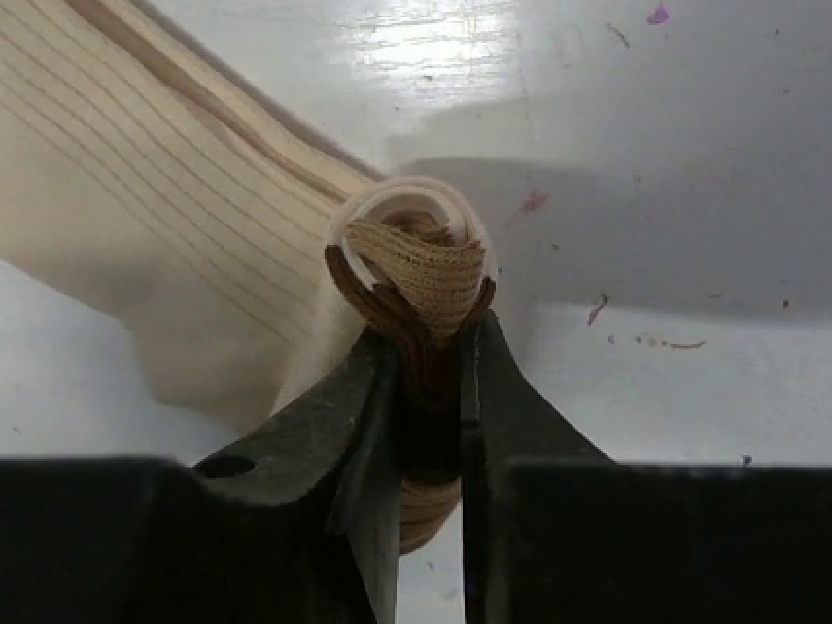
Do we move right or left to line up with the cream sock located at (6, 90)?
left
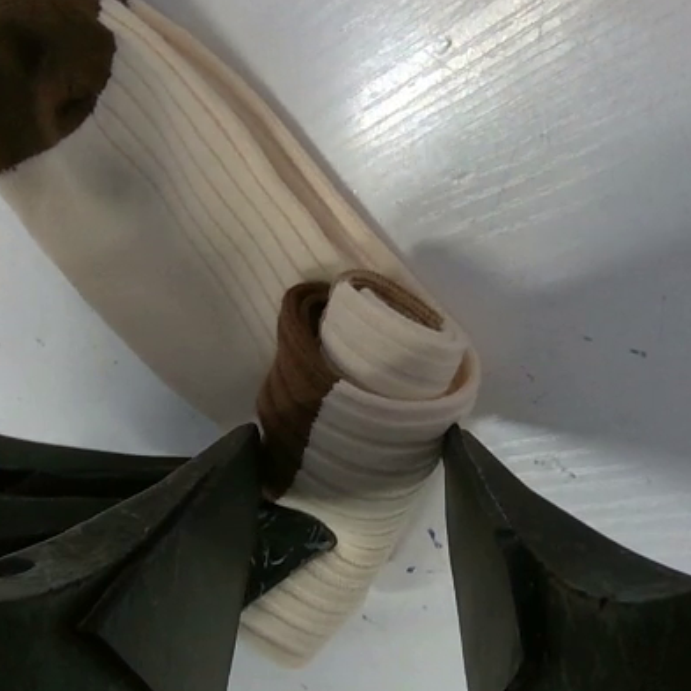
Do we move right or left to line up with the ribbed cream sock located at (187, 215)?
left
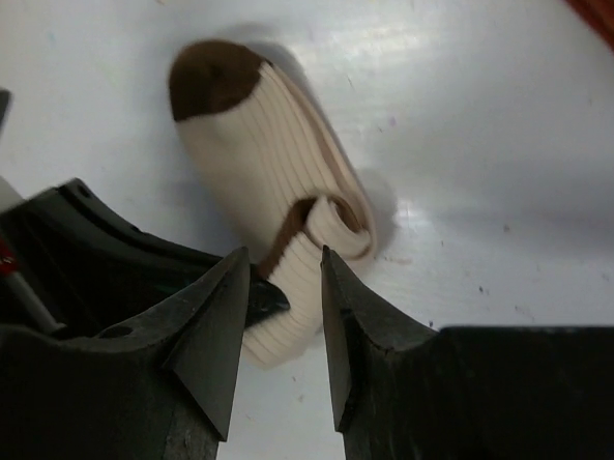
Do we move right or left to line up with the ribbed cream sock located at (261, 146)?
left
